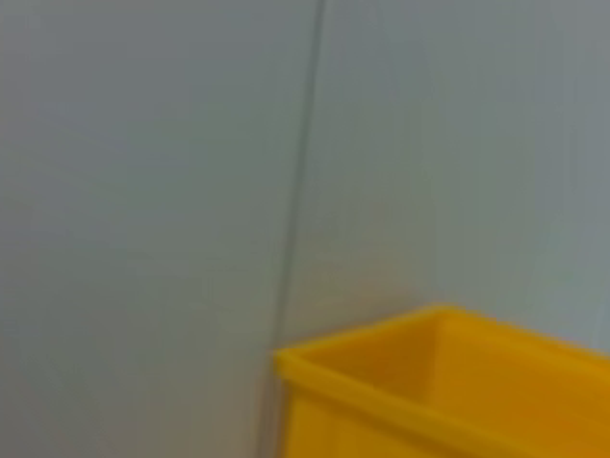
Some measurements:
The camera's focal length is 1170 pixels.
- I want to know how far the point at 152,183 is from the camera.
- 0.448 meters
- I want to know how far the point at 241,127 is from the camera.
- 0.479 meters
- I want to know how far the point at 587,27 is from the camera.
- 0.692 meters
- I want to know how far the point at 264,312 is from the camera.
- 0.521 meters
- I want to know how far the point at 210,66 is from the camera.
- 0.458 meters
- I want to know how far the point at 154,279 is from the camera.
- 0.462 meters
